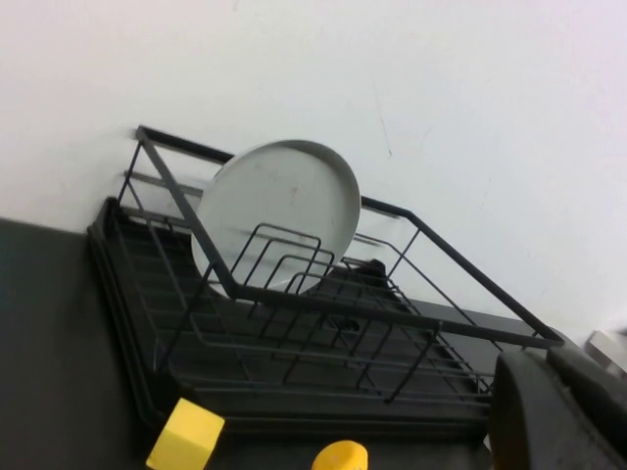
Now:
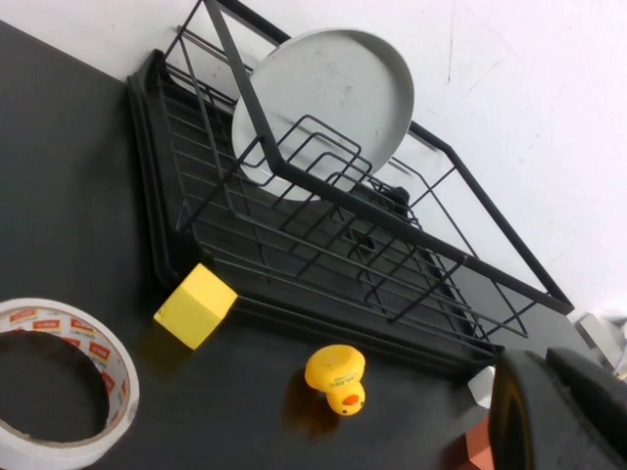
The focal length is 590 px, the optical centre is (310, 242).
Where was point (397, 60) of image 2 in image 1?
[331, 155]
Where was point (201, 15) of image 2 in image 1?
[143, 158]
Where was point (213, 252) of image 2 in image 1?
[192, 383]
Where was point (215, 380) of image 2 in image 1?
out of view
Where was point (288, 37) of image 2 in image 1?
[230, 156]
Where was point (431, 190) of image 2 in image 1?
[403, 256]
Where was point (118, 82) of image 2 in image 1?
[78, 235]
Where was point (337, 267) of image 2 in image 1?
[324, 360]
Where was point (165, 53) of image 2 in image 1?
[117, 198]
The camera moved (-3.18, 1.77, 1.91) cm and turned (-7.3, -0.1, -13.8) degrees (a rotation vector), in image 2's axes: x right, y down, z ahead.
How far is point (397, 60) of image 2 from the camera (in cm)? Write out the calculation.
In image 1: (331, 155)
Lens distortion: small
Corrected for the turn = (331, 155) rotated by (7.3, 0.1, 13.8) degrees = (362, 85)
Disparity in x = 362 − 397 = -35 px
Pixels from centre = 362 − 310 = 52 px
Depth = (focal length × move right − pixels from centre × move ahead) / disparity = (590 × (-3.18) − 52 × 1.91) / (-35) = (-1876.2 − 99.32) / (-35) = -1975.52 / (-35) = 56.4 cm
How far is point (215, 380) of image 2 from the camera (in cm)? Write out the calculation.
In image 1: out of view, so can't triangulate
Depth ≈ 40.3 cm
